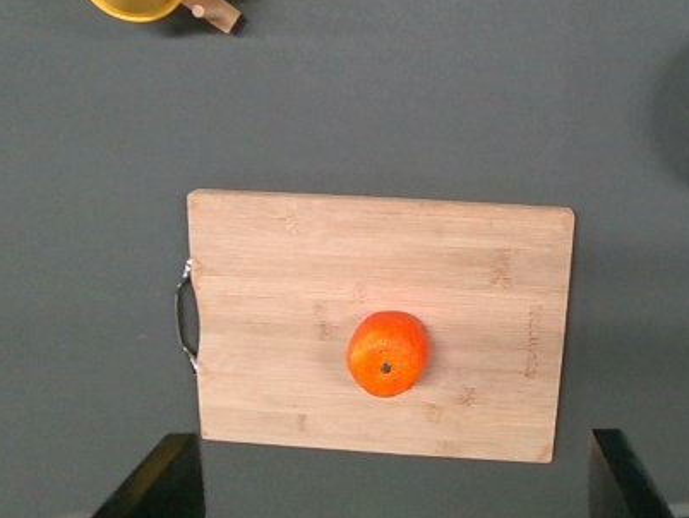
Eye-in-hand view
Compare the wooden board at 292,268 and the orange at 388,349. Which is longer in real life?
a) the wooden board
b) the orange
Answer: a)
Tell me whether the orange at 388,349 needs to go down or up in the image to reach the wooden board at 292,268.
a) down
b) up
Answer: b)
